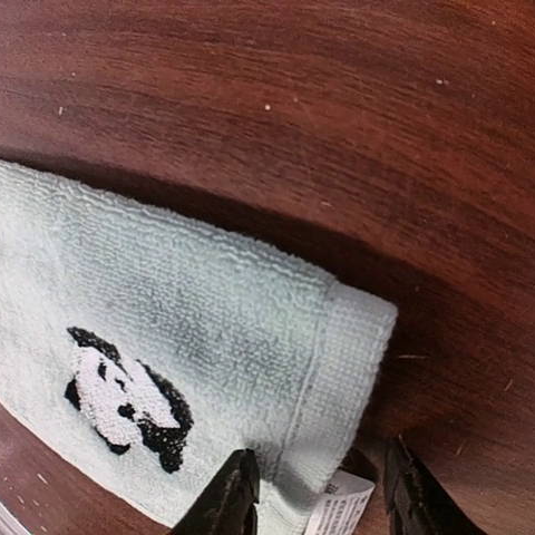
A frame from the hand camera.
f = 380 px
Query: Dragging a cursor across the photo from the left edge to the right edge, which would it pass first, the panda or the small white tag at (338,512)?
Result: The panda
Query: False or true: from the camera, it is false that the panda is left of the small white tag at (338,512)?
Result: False
Query: After a pan to centre the towel at (157,342) that goes twice as far as needed, on which side of centre does the towel at (157,342) end up, left or right?
Result: Right
Query: Seen through the back of a slide of this image, which side holds the towel at (157,342), right or left?
Result: Right
